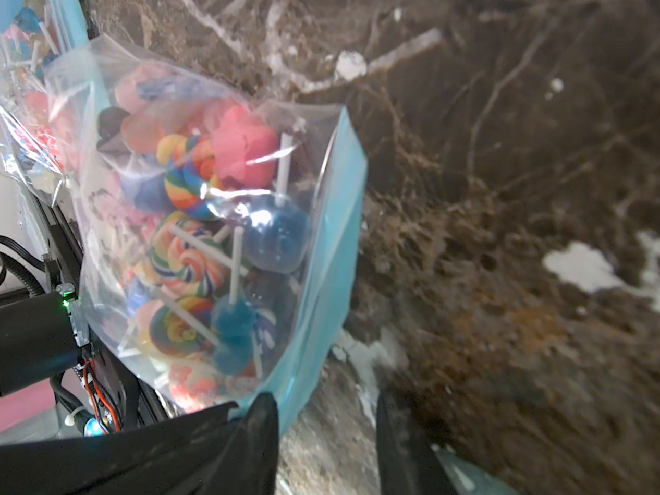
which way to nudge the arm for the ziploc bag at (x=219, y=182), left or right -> Left
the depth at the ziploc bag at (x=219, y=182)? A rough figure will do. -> 111 millimeters
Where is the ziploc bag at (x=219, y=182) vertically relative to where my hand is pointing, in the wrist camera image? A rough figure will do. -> Up by 45 millimeters
